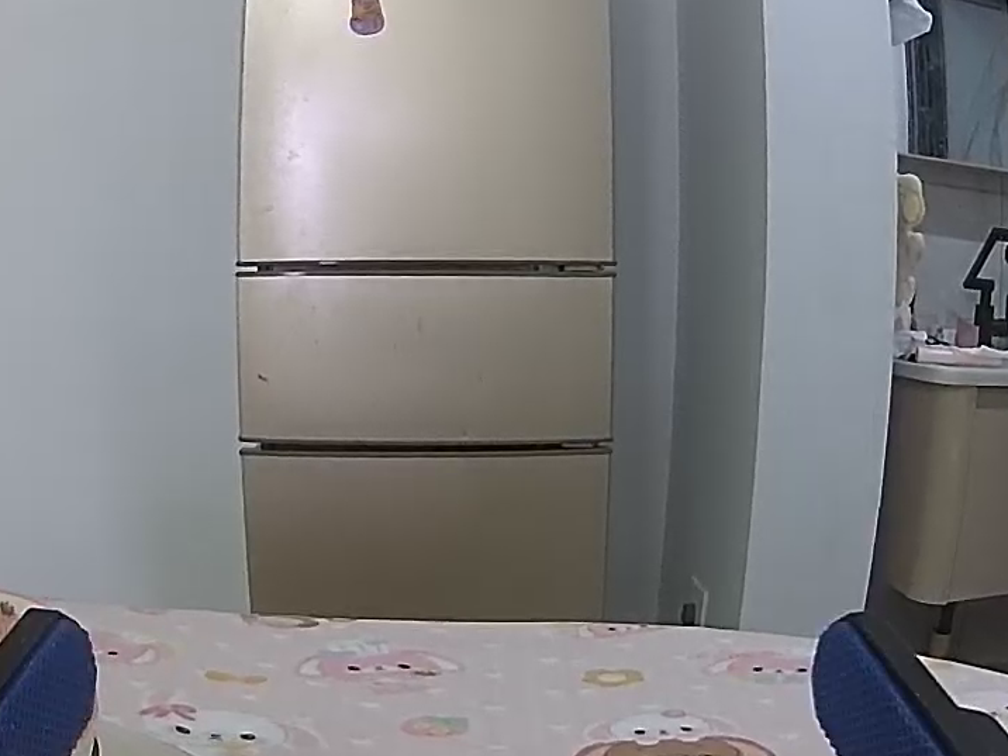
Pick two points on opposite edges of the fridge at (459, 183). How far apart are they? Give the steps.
Actual span: about 50.0 cm
Opposite edges: (240, 183), (610, 183)
Span in pixels = 610 - 240 = 370 px
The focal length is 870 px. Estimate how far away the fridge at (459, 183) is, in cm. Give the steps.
Depth = focal length * actual span / span in pixels = 870 * 50.0 / 370 = 117.6 cm
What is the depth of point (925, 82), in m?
1.630
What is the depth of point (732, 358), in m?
1.375
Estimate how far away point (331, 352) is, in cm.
115.1
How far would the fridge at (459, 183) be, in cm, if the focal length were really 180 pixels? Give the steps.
Depth = focal length * actual span / span in pixels = 180 * 50.0 / 370 = 24.3 cm
